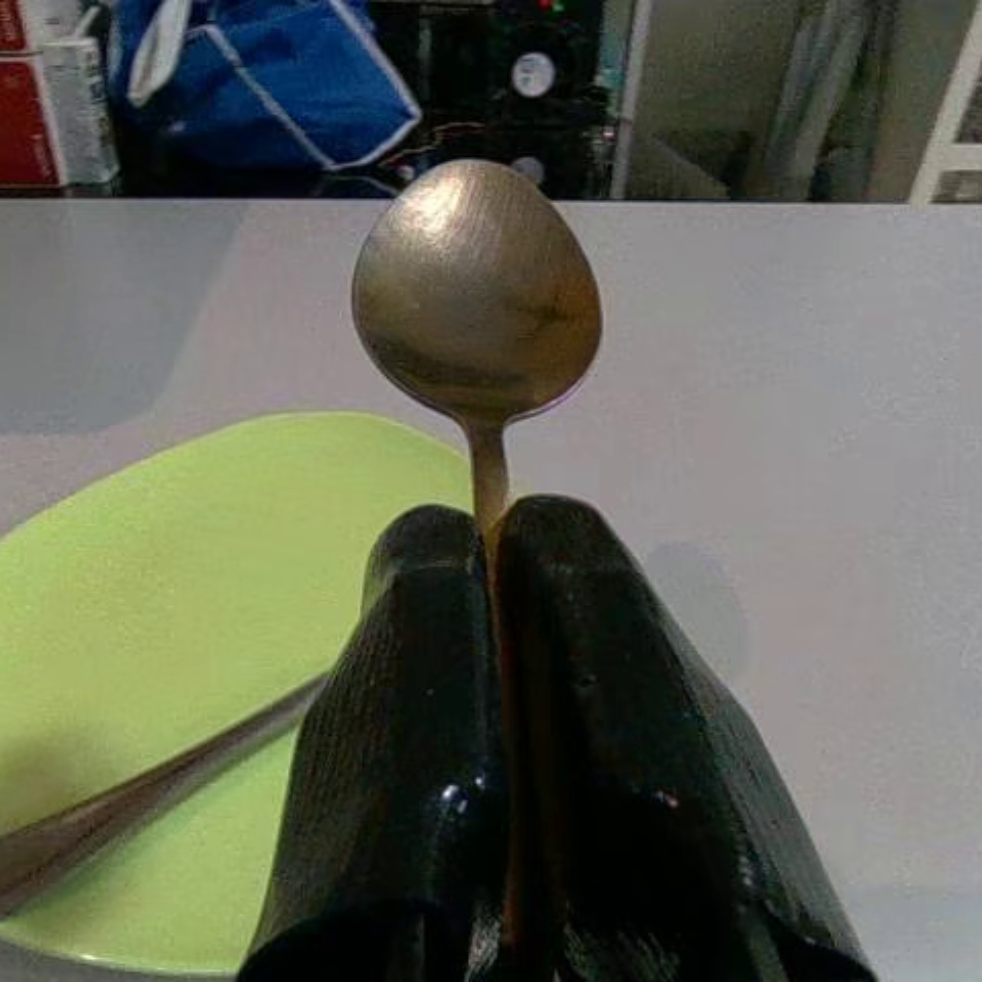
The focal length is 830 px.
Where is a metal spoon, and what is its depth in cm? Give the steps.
Pixel: (473, 285)
Endpoints: (406, 390), (590, 274)
Apparent size = √((590 − 406)² + (390 − 274)²) = 218 px
Actual size ≈ 3.5 cm
Distance = focal length × actual size ÷ apparent size = 830 × 3.5 ÷ 218 = 13.3 cm
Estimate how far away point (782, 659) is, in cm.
25.0
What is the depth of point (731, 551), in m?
0.293
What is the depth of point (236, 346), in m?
0.440
